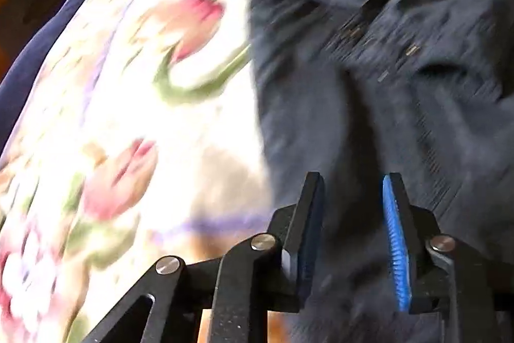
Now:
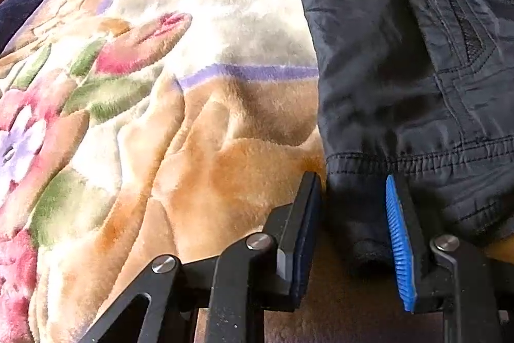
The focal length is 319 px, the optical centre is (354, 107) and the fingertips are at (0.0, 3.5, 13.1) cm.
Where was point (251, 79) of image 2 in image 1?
[220, 233]
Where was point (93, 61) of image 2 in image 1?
[80, 196]
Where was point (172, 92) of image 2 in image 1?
[152, 245]
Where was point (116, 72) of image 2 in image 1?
[102, 216]
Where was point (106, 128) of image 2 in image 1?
[106, 277]
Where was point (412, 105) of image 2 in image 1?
[367, 273]
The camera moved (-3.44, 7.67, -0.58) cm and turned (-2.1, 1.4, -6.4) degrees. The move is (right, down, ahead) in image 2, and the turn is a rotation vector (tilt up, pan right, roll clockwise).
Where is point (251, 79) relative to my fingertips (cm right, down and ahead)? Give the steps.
Same point in image 1: (220, 233)
Lens distortion: too large to triangulate
Estimated depth ≈ 17.3 cm
Right of the camera ≈ -5.8 cm
Down from the camera ≈ -1.6 cm
From the fingertips = (right, down, depth) - fingertips = (-5.8, -1.6, 17.3) - (0.0, 3.5, 13.1) = (-5.8, -5.1, 4.2) cm
Is that point where the fingertips would close? no
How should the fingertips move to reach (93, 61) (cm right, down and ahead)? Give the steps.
Same point in image 1: (80, 196)
Lens distortion: too large to triangulate
Estimated depth ≈ 18.3 cm
Right of the camera ≈ -20.2 cm
Down from the camera ≈ -3.6 cm
From the fingertips = (right, down, depth) - fingertips = (-20.2, -3.6, 18.3) - (0.0, 3.5, 13.1) = (-20.2, -7.1, 5.2) cm
Is that point where the fingertips would close? no
